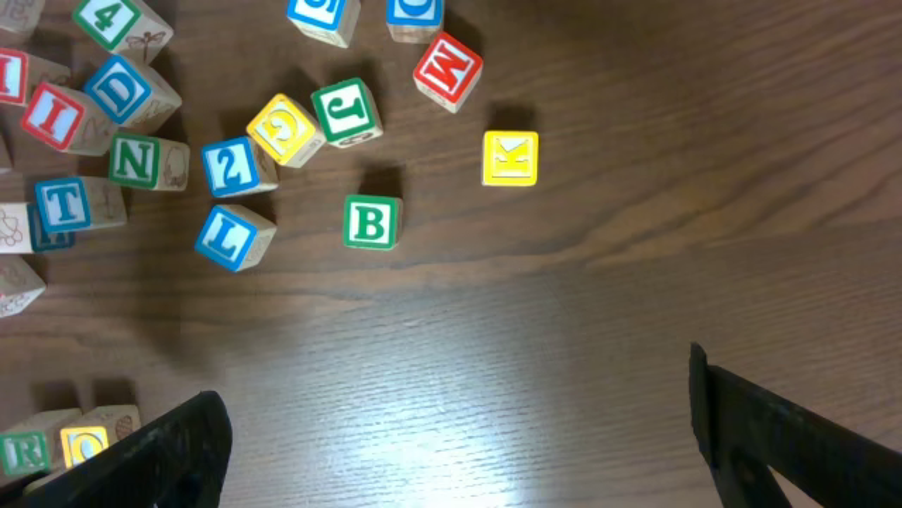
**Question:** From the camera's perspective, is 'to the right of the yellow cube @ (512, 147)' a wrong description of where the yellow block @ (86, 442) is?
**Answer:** Yes

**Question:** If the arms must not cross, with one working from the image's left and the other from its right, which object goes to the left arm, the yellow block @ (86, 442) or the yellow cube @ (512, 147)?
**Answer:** The yellow block

